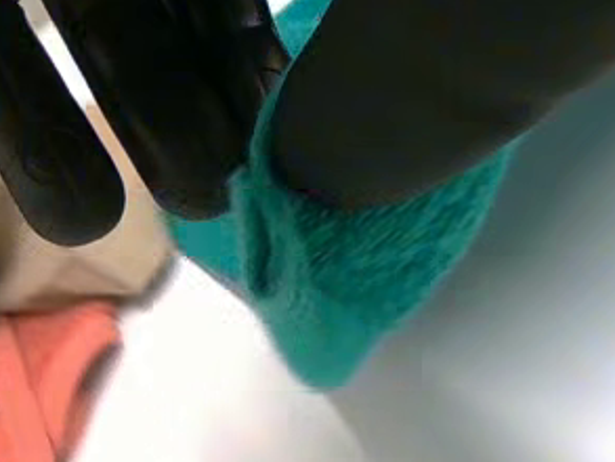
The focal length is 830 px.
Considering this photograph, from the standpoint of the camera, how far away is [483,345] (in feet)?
0.886

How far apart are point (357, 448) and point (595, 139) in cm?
14.1

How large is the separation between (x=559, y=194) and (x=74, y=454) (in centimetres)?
21.0

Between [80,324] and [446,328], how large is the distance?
0.163 meters

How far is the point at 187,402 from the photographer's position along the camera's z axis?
31.7 cm

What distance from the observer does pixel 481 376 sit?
26.3 centimetres

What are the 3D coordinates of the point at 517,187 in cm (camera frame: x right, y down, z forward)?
(7.7, -1.6, 30.4)

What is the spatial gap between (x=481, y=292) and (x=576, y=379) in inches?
1.77

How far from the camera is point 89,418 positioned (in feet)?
1.092

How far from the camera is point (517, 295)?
0.908 ft

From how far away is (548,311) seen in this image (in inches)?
10.56

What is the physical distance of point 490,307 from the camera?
10.92 inches

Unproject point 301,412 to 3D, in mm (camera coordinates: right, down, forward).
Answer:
(-2, 63, 287)

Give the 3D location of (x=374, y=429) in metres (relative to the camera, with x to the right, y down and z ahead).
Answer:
(0.022, 0.065, 0.268)

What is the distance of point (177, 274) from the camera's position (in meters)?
0.365

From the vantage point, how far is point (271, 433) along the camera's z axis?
11.32 inches
